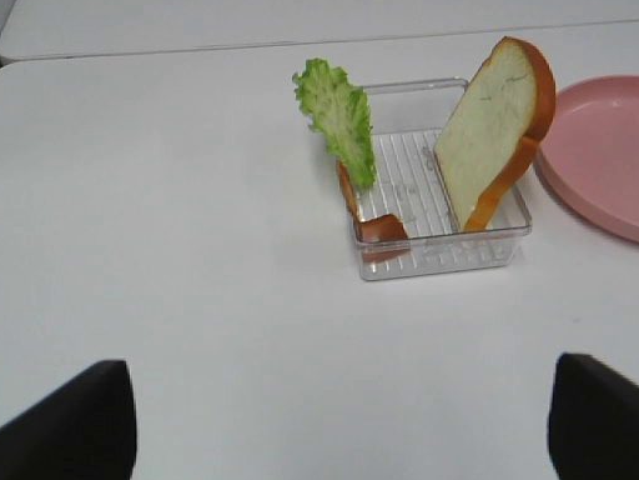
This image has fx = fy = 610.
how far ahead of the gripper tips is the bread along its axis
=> 36.7 cm.
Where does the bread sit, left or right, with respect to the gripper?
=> Right.
